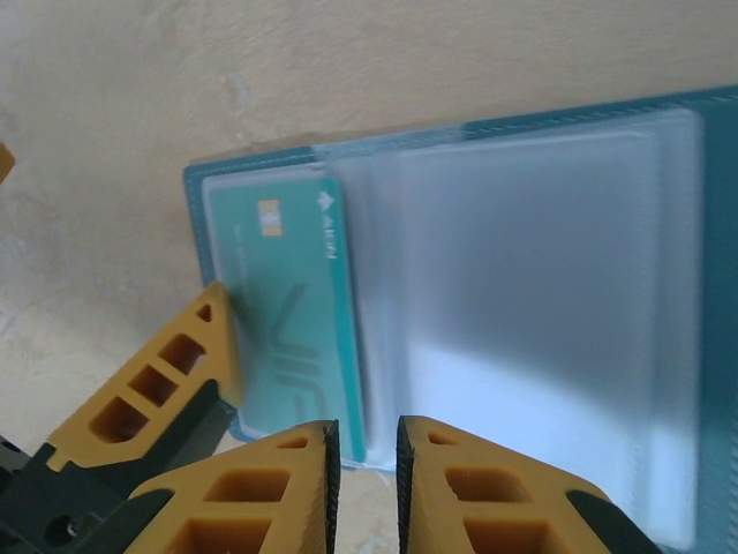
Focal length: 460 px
If we keep only the pixel columns to the left of the teal card at (295, 313)'s center, is the sleeve at (529, 266)'s center kept? Answer: No
After spinning the image a full circle, would the sleeve at (529, 266) lie left or right of centre? Answer: Right
